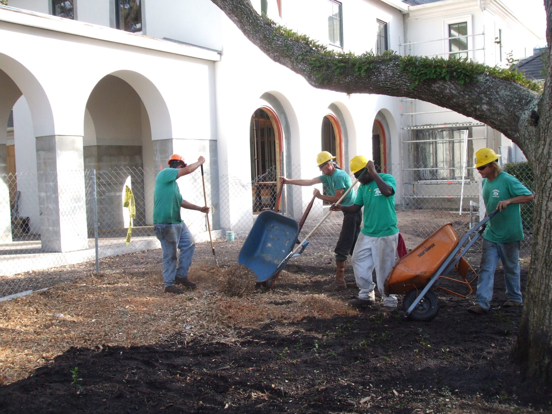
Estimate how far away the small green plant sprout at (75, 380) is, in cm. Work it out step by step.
Endpoints: (75, 367), (77, 394)
Real size ~ 20.3 cm
Size in the image = sqrt((77 - 75)**2 + (394 - 367)**2) = 27 px
Focal length ~ 500 px
Depth = focal length * real size / size in the image = 500 * 20.3 / 27 = 375.9 cm
